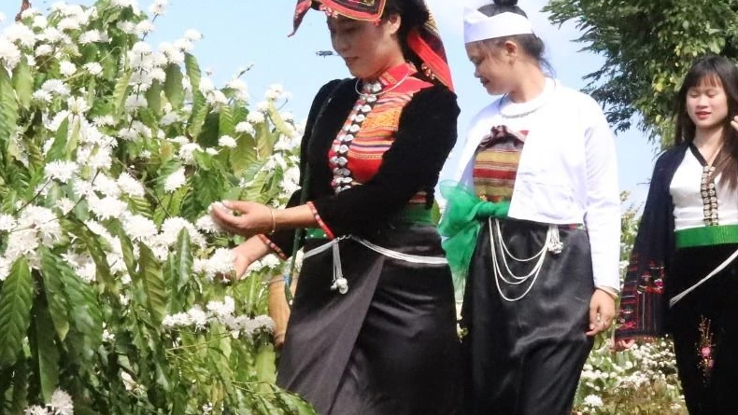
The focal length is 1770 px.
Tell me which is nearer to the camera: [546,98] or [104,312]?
[104,312]

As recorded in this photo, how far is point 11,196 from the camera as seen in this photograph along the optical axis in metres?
3.78

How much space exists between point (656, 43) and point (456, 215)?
17.3 metres

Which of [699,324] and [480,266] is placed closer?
[480,266]

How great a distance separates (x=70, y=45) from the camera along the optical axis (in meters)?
6.86

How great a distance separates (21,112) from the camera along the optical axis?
14.3 ft

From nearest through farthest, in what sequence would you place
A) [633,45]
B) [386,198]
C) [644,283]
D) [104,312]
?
[104,312] → [386,198] → [644,283] → [633,45]

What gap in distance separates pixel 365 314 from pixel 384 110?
591 mm

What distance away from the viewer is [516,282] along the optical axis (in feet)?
20.3

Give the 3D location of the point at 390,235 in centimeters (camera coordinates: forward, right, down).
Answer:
(513, 6, 8)

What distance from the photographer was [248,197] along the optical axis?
253 inches

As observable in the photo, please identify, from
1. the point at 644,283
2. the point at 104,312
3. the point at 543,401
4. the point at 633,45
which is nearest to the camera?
the point at 104,312

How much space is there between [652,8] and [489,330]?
17.6m

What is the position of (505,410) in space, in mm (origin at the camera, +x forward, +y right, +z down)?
(6242, 479, 716)

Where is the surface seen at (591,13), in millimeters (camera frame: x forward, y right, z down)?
(23790, 2956, -2584)

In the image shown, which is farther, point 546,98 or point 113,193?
point 546,98

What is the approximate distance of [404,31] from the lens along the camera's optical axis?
517cm

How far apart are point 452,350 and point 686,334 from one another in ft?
7.84

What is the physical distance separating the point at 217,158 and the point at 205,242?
1198 millimetres

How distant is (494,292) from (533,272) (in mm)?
162

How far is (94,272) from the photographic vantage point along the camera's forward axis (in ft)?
12.5

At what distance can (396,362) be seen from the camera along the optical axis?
5.13 meters

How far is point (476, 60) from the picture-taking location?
6.37m
